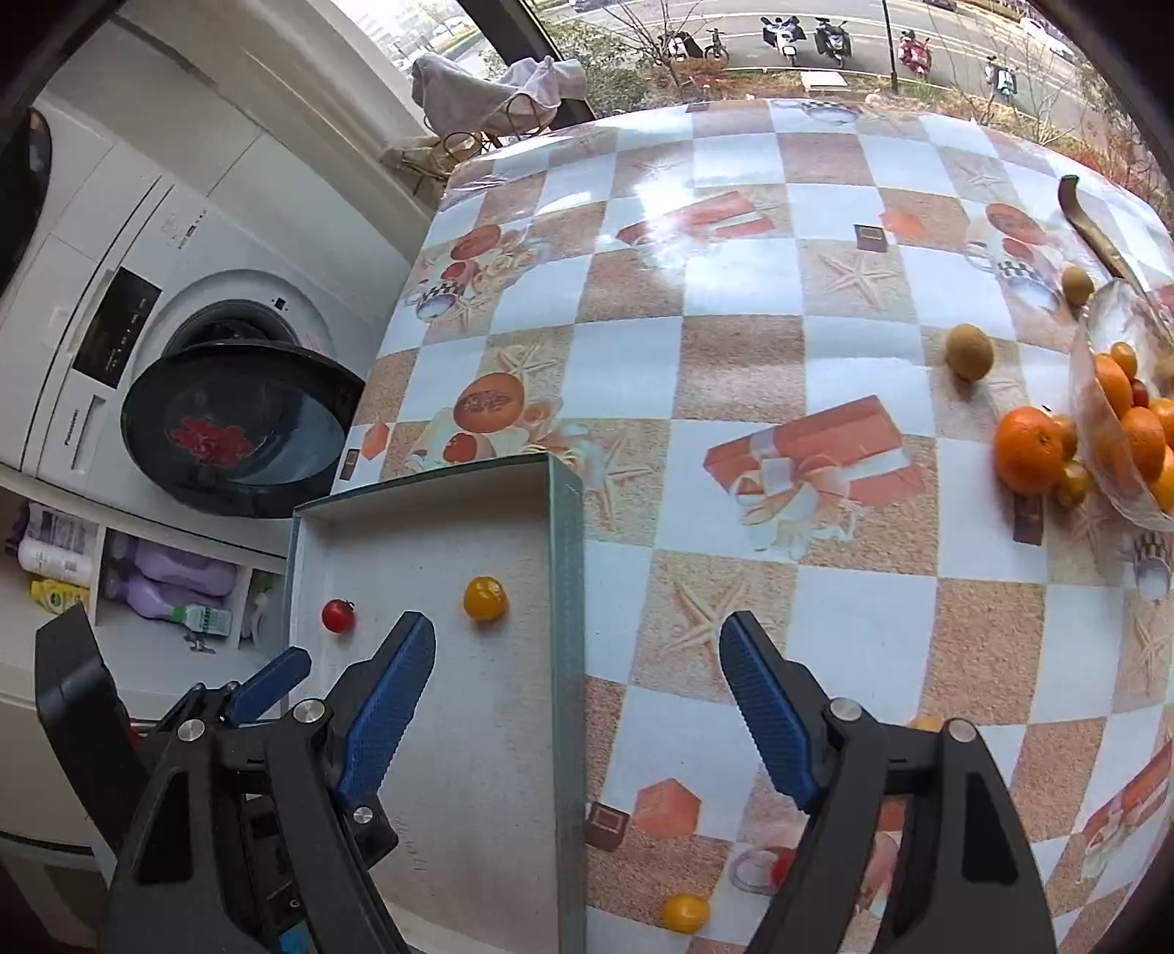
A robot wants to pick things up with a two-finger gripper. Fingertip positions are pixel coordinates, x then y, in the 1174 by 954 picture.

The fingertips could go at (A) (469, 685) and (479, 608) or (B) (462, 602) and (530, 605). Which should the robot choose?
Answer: B

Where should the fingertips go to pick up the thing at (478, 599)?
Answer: [[490, 640], [500, 559]]

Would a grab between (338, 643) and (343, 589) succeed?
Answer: Yes

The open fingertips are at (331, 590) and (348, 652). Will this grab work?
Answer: Yes

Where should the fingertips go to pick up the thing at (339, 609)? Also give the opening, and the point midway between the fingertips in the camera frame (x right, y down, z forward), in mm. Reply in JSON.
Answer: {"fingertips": [[336, 658], [349, 574]], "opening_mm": 58, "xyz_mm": [-156, 77, 266]}

